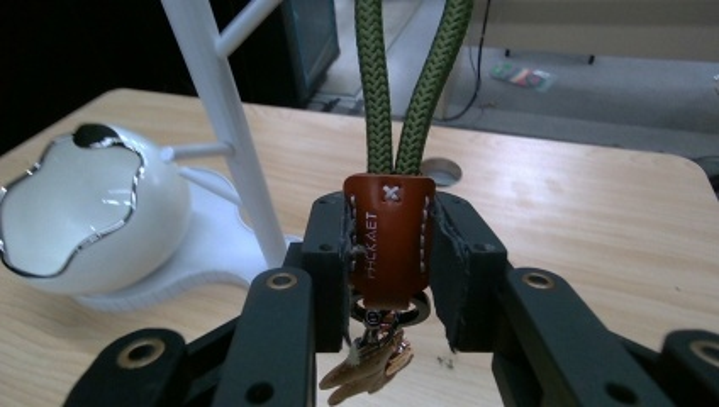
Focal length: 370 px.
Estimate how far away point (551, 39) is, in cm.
128.7
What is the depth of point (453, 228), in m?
0.09
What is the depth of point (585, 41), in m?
1.27
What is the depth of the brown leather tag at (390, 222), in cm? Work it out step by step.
Physical span ~ 3.5 cm
Opposite edges: (390, 175), (390, 309)
Span in pixels = 309 - 175 = 134 px
Depth = focal length * physical span / span in pixels = 370 * 3.5 / 134 = 9.7 cm
